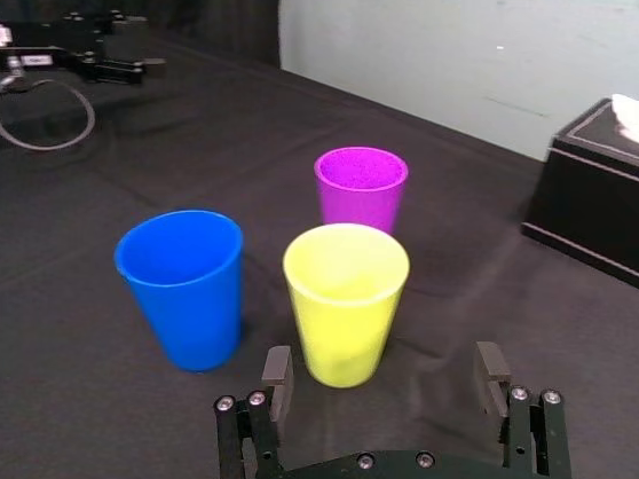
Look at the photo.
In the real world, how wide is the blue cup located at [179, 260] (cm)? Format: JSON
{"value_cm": 5.5}

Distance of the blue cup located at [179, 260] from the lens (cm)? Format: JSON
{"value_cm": 27.7}

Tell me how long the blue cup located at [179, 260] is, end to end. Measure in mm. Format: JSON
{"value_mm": 91}

